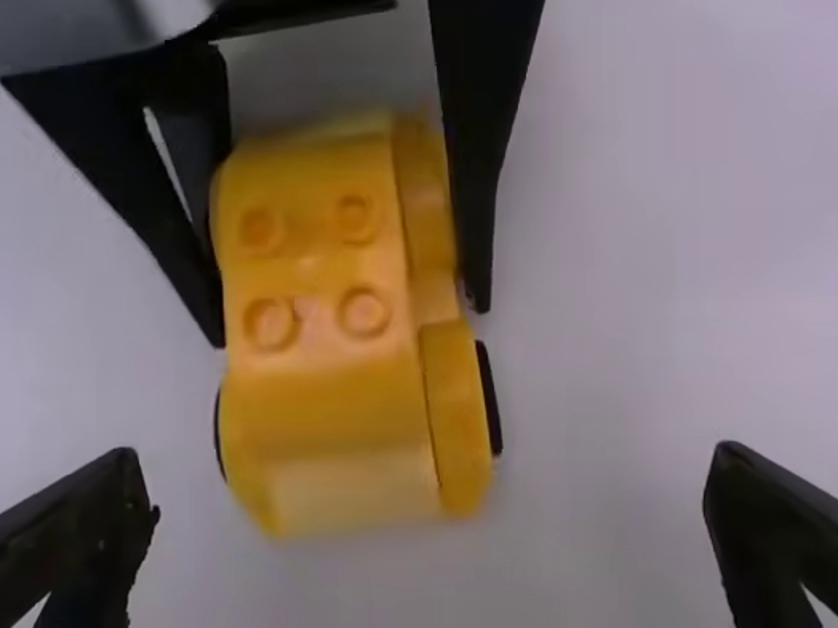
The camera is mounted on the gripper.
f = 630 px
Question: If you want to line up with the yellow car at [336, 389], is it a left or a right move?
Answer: left

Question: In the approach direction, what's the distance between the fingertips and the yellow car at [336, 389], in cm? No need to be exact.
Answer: 2 centimeters

